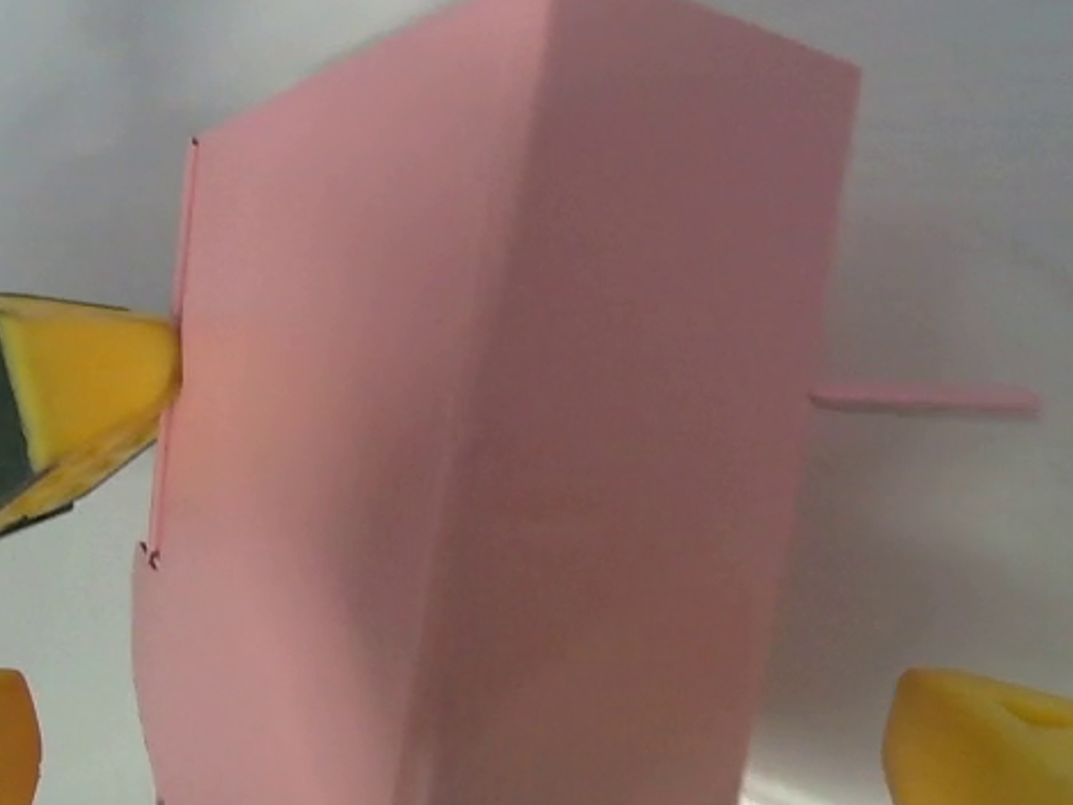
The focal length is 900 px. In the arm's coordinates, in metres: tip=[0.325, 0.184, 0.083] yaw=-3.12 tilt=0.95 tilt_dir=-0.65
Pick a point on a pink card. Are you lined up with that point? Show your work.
Pink card: at (506, 266)
Where the gripper would land if lowered straight down: (792, 615)
Gap right in the picture ≈ 0.019 m (measured in the arm's xy plane; from this camera angle, the point appears left of the landing spot)
Gap up in the picture ≈ 0.043 m
Picture right, in the arm's axes = (cos(yaw), sin(yaw)) = (cos(-3.12), sin(-3.12)) = (-1.000, -0.022)
Picture up, in the arm's axes = (-sin(yaw), cos(yaw)) = (0.022, -1.000)
Move = gap right × picture right + gap up × picture up = 0.019 × (-1.000, -0.022) + 0.043 × (0.022, -1.000) = (-0.018, -0.043) m
New position = tip + move = (0.325, 0.184) + (-0.018, -0.043) = (0.307, 0.141) m
Distance to move = √((-0.018)² + (-0.043)²) = 0.047 m
Lined up (within 0.02 m)? 0.047 ≥ 0.02, so no
